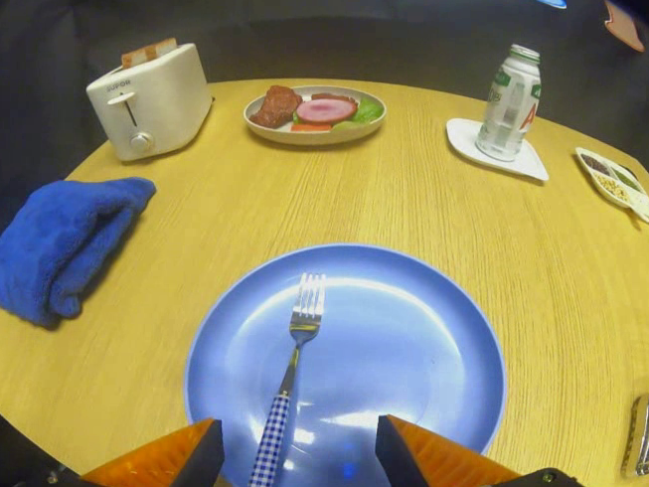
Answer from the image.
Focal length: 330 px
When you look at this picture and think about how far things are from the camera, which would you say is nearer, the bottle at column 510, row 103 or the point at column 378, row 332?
Of the bottle at column 510, row 103 and the point at column 378, row 332, the lower depth value goes to the point at column 378, row 332.

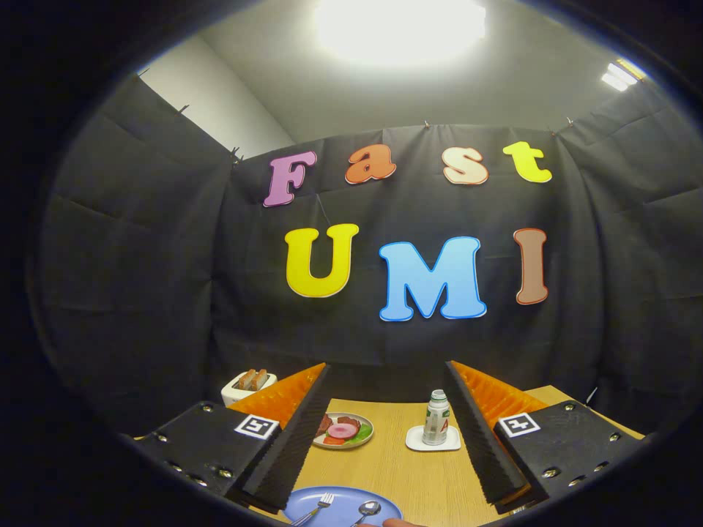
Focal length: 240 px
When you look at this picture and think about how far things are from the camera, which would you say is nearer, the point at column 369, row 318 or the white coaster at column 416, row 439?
Of the point at column 369, row 318 and the white coaster at column 416, row 439, the lower depth value goes to the white coaster at column 416, row 439.

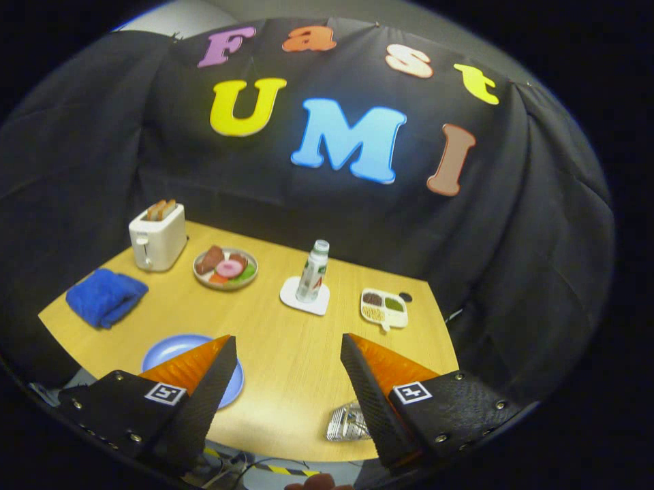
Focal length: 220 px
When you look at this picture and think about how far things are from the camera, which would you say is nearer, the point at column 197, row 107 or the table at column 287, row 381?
Of the point at column 197, row 107 and the table at column 287, row 381, the lower depth value goes to the table at column 287, row 381.

